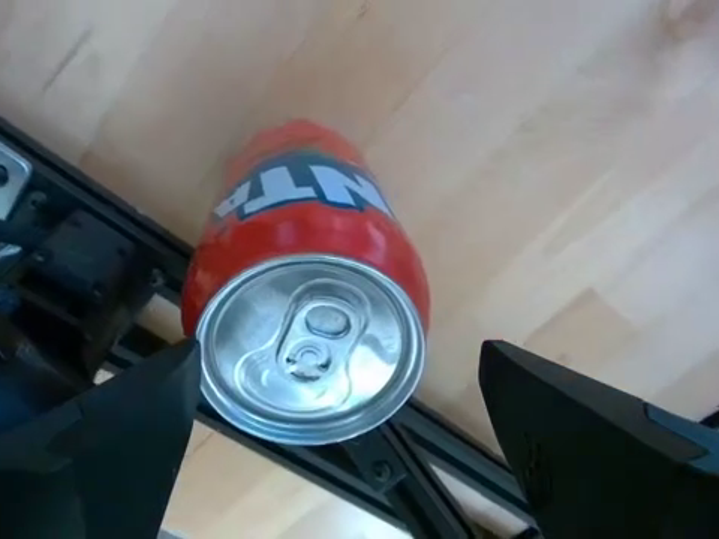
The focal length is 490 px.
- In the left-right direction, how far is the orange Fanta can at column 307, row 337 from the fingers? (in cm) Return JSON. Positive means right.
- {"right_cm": -0.7}
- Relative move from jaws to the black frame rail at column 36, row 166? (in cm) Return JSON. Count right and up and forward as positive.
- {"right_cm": -11.3, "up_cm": 3.0, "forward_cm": 9.9}
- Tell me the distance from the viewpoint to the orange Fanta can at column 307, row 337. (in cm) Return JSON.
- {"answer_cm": 11.2}
